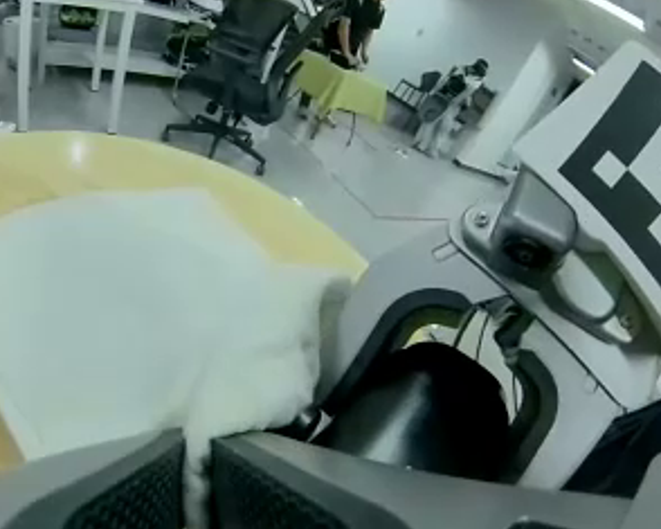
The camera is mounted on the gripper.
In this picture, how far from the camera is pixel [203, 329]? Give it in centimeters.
Seen from the camera, pixel [203, 329] lies at a depth of 22 cm.

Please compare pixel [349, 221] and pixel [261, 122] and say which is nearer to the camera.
In the depth comparison of pixel [349, 221] and pixel [261, 122], the closer one is pixel [261, 122].

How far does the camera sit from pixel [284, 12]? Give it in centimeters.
Looking through the camera, pixel [284, 12] is about 203 cm away.

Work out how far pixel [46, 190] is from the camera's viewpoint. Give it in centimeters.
Pixel [46, 190] lies at roughly 22 cm from the camera.

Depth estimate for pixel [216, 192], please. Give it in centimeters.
From where the picture was taken, pixel [216, 192] is about 36 cm away.

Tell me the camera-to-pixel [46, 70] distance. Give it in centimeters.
The estimated depth of pixel [46, 70] from the camera is 177 cm.

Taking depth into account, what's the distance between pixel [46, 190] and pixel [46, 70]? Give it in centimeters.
Pixel [46, 190] and pixel [46, 70] are 279 cm apart.

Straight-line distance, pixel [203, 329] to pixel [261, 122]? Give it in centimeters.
Measured in 3D, the distance from pixel [203, 329] to pixel [261, 122] is 189 cm.

